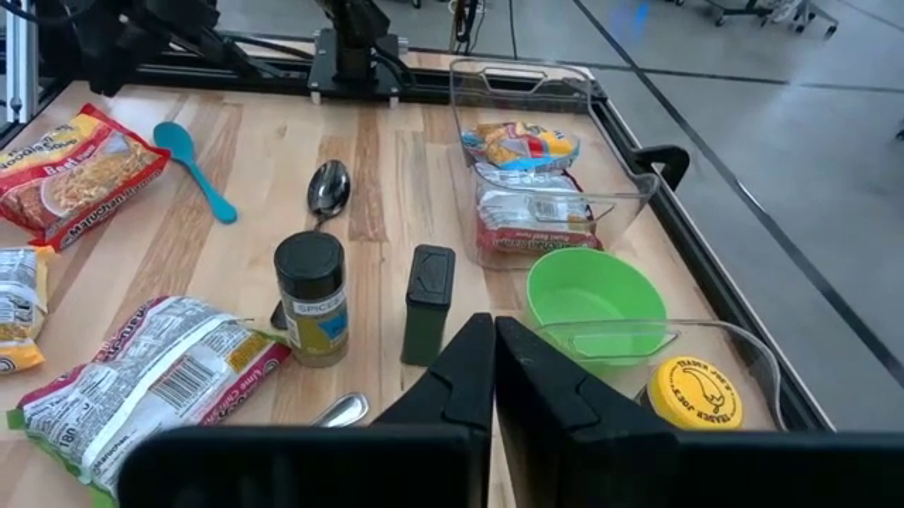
Input: Placing a thin print of this photo face down on a lightbox and looking down through the paper, which side would the spice jar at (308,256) appear on: right or left?
Output: Right.
Input: Sliding the spice jar straight sideways in the image until it meets the snack packet at (74,175), which direction would it travel: right or left?
Output: Left.
Input: If you stood in front of the camera, facing it, which way, left or right, would you turn your head to look straight at the snack packet at (74,175)?
Output: Right.
Input: If you crop this photo a little at a time from the bottom edge, which of the snack packet at (74,175) or the spice jar gets cut off first?
Output: The spice jar.
